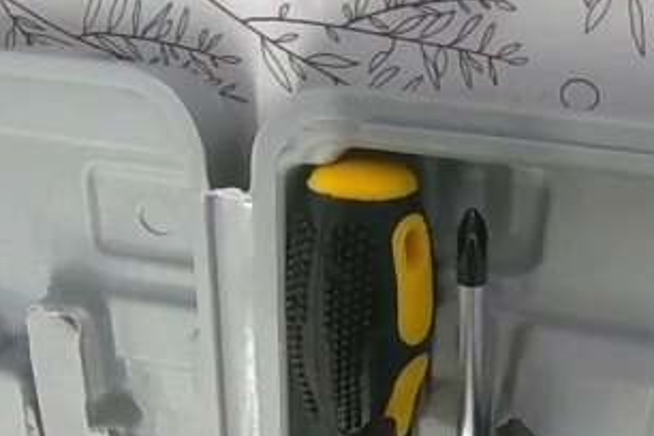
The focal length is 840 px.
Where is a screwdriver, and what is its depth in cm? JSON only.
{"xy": [357, 272], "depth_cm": 13.6}
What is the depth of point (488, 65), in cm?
14.3
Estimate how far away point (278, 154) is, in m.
0.135
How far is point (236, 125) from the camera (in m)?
0.158
